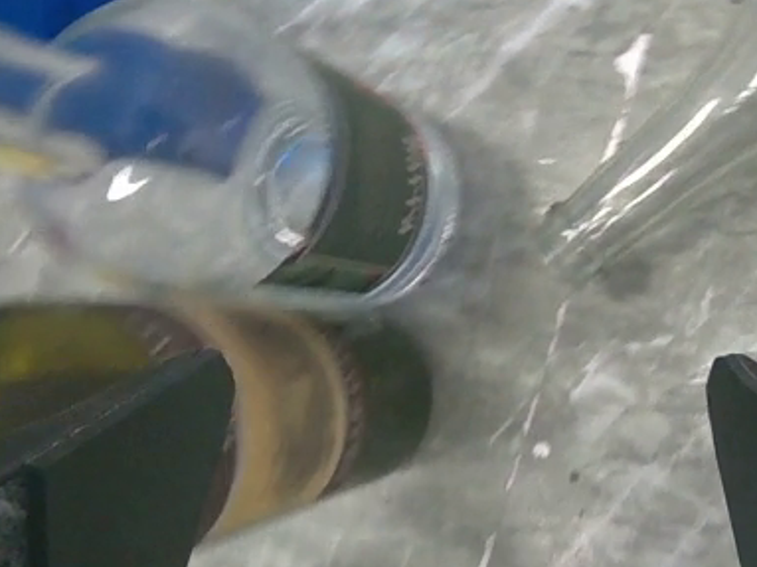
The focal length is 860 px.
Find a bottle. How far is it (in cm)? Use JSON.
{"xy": [238, 182], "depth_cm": 24.8}
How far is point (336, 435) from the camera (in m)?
0.28
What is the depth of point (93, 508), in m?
0.10
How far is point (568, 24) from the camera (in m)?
0.36
